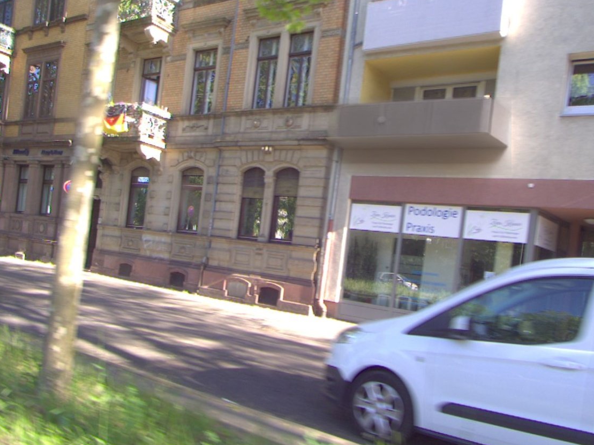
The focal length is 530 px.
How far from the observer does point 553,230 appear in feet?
40.6

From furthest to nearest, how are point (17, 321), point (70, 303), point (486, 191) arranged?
point (486, 191) → point (17, 321) → point (70, 303)

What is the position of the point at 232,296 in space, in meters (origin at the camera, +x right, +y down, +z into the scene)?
(-1.89, 2.10, 15.39)

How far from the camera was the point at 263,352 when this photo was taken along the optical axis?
8098 mm

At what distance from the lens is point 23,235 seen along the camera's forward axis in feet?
72.9

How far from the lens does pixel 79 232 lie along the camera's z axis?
12.7 ft

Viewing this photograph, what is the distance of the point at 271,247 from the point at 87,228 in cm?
1121

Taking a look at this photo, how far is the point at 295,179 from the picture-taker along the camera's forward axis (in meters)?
15.1

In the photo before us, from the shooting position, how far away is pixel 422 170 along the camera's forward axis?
12797mm

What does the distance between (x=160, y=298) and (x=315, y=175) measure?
17.6ft

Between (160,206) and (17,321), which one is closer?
(17,321)

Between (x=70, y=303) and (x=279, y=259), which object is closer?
(x=70, y=303)

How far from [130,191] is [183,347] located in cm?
1278

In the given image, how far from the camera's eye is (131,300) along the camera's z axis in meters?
13.5

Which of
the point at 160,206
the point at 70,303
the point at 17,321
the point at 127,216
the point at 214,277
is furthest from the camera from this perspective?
the point at 127,216

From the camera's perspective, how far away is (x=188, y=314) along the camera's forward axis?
11.9 meters

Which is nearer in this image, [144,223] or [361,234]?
[361,234]

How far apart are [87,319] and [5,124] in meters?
18.1

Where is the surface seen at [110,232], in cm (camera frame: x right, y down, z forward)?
(-671, 37, 1920)

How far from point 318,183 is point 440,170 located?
3.31 m

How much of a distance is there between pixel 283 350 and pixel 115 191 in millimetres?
12838

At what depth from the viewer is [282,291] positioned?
14412 mm

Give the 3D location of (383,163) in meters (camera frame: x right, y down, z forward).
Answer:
(2.16, -1.40, 13.38)
